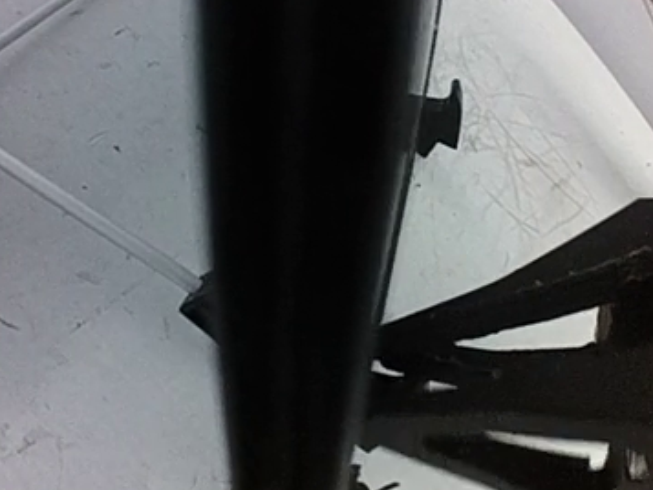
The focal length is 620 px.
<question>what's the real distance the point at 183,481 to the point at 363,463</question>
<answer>Around 63 millimetres.</answer>
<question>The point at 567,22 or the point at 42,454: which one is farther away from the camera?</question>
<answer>The point at 567,22.</answer>
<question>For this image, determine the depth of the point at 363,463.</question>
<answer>Around 197 millimetres.</answer>
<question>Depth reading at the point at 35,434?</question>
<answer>Around 142 millimetres.</answer>
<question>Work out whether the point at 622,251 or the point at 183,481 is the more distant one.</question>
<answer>The point at 183,481.</answer>
